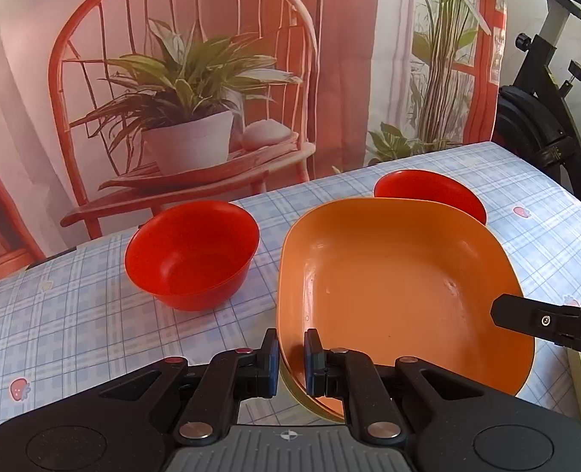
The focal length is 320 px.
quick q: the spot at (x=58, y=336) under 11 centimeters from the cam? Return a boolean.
False

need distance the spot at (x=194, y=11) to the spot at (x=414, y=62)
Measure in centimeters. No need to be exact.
Roughly 41 centimeters.

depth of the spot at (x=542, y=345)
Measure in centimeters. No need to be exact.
Roughly 21 centimeters.

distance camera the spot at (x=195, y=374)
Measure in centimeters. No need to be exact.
Roughly 9 centimeters.

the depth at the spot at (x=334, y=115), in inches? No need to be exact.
Roughly 22 inches.

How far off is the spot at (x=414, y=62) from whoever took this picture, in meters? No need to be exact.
Roughly 0.52 meters.

